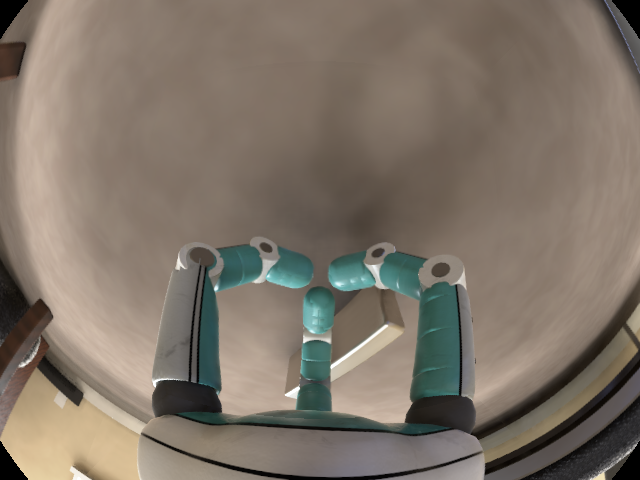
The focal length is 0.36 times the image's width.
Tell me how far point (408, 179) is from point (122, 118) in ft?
0.647

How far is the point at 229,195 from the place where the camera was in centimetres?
12.9

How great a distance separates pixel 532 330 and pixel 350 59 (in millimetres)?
376

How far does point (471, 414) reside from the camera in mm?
34

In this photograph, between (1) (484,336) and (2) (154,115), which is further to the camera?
(1) (484,336)

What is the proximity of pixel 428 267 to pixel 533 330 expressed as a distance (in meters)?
0.314

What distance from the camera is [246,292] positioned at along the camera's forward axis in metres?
0.167

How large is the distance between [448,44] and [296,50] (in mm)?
86

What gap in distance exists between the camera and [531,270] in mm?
152

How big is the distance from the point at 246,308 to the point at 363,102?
16.9cm

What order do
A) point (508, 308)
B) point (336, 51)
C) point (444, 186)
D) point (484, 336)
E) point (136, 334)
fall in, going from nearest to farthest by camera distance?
point (336, 51) < point (444, 186) < point (508, 308) < point (484, 336) < point (136, 334)

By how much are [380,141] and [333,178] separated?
3.3 centimetres

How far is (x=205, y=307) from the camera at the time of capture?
60 mm

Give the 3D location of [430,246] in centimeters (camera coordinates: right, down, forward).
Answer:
(7.5, 0.4, 14.2)

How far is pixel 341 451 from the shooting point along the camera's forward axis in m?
0.020

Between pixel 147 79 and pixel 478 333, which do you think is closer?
pixel 147 79

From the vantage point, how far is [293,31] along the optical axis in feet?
0.272

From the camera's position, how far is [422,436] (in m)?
0.029

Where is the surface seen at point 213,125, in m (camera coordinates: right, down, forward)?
(-0.061, -0.065, 0.109)

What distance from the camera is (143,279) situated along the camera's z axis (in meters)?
0.169

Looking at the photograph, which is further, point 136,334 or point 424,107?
point 136,334

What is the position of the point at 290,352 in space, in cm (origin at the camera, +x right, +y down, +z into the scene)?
(-2.9, 11.1, 20.4)

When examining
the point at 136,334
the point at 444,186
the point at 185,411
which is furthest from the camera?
the point at 136,334
